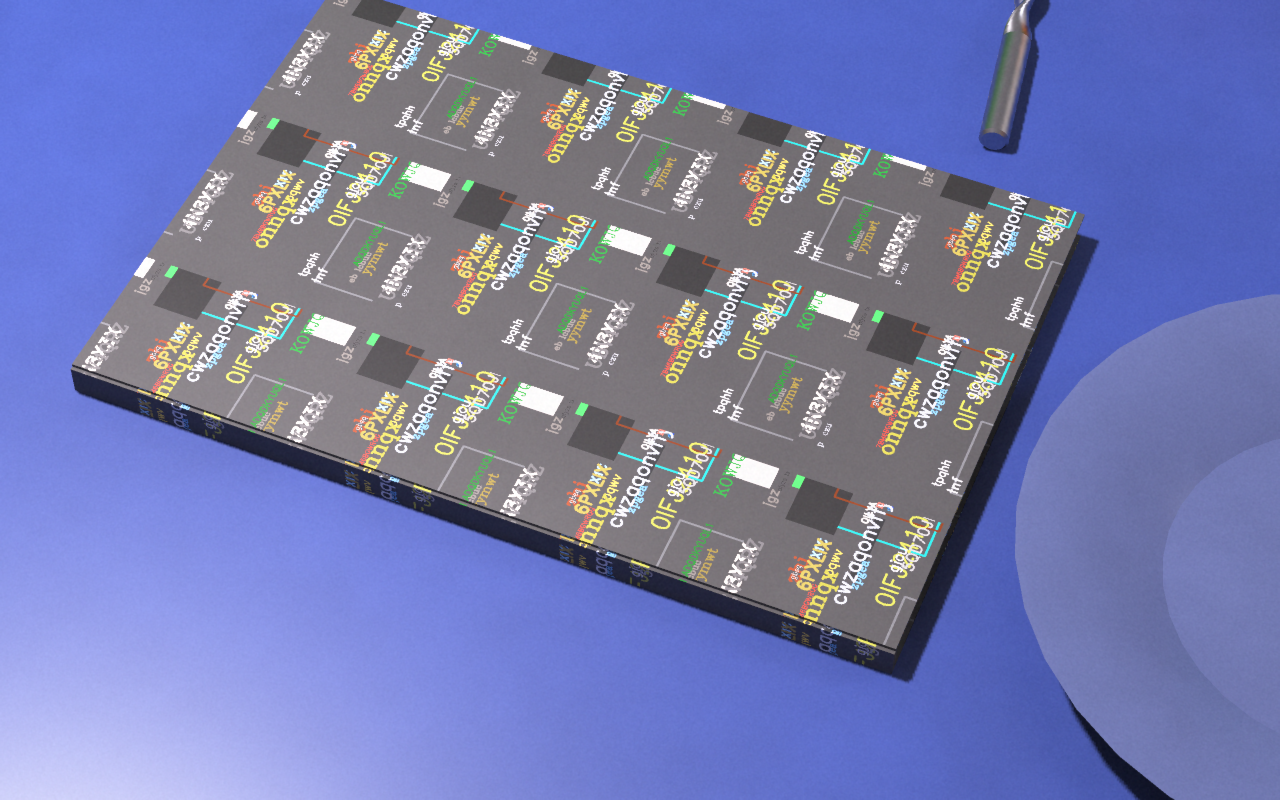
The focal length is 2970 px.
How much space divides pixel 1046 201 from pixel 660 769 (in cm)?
21.9

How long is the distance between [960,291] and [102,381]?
232 millimetres

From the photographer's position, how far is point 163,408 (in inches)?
30.91

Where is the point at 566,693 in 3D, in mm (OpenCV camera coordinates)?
(-18, 73, 738)

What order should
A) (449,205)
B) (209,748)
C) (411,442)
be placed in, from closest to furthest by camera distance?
(209,748)
(411,442)
(449,205)

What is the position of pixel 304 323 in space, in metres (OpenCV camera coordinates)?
(-0.090, -0.021, 0.798)

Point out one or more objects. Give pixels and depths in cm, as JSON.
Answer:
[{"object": "book", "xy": [596, 320], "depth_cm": 80.0}]

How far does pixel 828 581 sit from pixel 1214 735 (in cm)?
10.2

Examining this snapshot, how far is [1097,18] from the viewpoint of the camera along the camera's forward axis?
890 millimetres

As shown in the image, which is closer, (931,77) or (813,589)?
(813,589)

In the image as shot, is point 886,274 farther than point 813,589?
Yes

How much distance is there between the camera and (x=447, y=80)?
85.6 cm

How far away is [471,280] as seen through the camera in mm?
809

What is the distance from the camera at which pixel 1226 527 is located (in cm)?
76.6

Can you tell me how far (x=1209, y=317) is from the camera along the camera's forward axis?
0.795 meters

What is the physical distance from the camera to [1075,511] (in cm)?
75.7

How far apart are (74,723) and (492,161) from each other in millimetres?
206

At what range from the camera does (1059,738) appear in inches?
28.79
